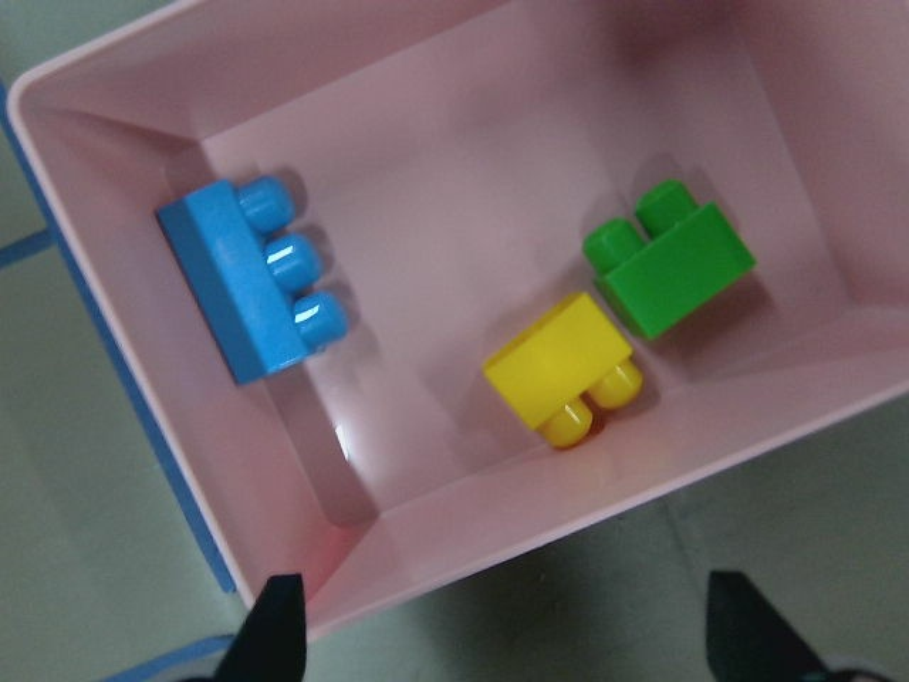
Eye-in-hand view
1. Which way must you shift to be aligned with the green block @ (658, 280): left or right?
Right, as far as I can tell.
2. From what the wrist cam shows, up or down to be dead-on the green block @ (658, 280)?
It's up.
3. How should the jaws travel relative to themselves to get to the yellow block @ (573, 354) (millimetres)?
You'd move 42 millimetres to the right, 34 millimetres up and 162 millimetres forward.
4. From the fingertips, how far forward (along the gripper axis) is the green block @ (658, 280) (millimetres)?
Roughly 162 millimetres.
